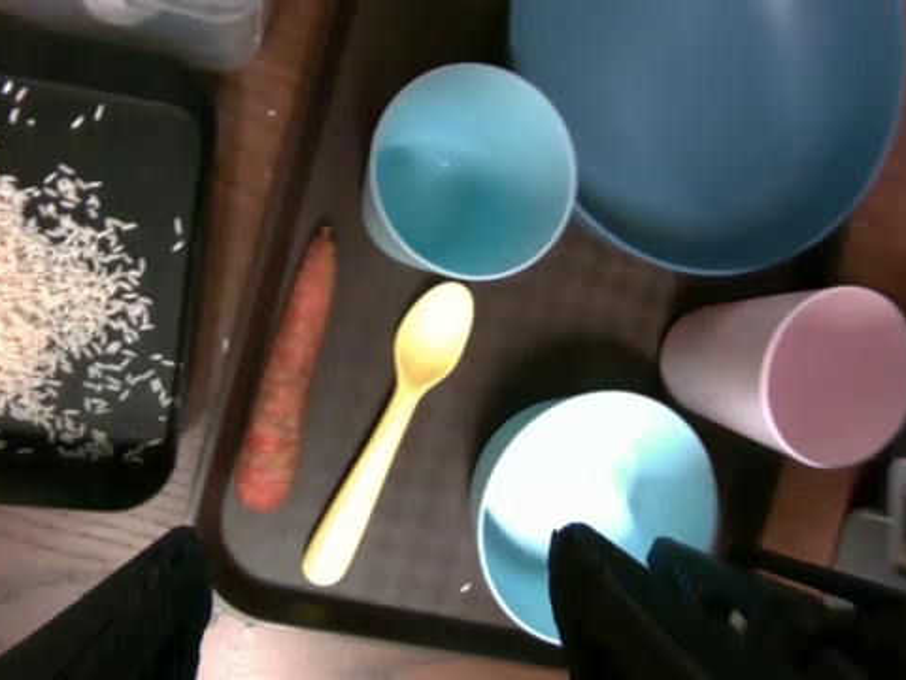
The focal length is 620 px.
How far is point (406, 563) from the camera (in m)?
0.31
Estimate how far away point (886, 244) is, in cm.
35.4
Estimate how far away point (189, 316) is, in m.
0.28
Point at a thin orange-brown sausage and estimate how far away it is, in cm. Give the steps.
Location: (270, 450)
Edges: (256, 508), (326, 228)
Size in the image = √((326 - 256)² + (508 - 228)²) = 289 px
True size ≈ 13.1 cm
Distance from the camera = focal length · true size / size in the image = 620 · 13.1 / 289 = 28.1 cm
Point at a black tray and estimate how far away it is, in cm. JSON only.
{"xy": [140, 152], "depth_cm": 27.7}
